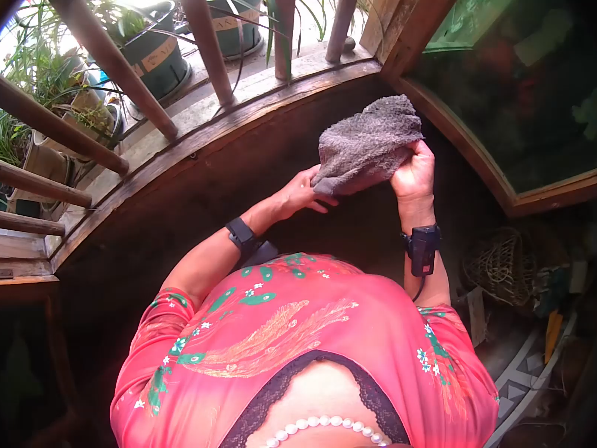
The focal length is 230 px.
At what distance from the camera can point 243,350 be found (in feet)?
0.550

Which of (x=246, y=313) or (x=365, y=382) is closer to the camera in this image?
(x=365, y=382)

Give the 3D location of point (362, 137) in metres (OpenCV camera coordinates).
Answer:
(0.089, -0.121, 0.298)

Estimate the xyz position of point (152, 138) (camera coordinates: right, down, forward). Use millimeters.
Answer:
(-263, -155, 331)

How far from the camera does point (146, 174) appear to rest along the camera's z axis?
33.1 centimetres

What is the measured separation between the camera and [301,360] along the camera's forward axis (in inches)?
6.24

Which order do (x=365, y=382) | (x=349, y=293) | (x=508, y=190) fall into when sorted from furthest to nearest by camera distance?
(x=508, y=190), (x=349, y=293), (x=365, y=382)

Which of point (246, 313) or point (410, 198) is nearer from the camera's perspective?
point (246, 313)

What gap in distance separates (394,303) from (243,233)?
241 millimetres

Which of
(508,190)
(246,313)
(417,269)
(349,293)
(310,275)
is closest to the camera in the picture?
(246,313)

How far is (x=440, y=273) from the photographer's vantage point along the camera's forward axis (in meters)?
0.314

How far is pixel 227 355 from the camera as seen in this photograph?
16.4 centimetres

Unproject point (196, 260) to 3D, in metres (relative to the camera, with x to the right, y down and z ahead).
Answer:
(-0.150, 0.054, 0.312)

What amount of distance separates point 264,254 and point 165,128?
0.901 feet

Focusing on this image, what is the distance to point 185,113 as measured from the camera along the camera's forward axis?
34.2cm

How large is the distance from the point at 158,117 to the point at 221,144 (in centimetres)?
12.6

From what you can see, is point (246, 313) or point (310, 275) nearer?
point (246, 313)

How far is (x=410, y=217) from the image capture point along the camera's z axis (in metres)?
0.306

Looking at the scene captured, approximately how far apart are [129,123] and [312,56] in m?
0.447

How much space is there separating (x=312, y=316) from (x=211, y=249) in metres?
0.197

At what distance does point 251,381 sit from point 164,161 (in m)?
0.358

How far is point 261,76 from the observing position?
1.183 ft

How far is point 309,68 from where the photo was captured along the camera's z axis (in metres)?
0.371
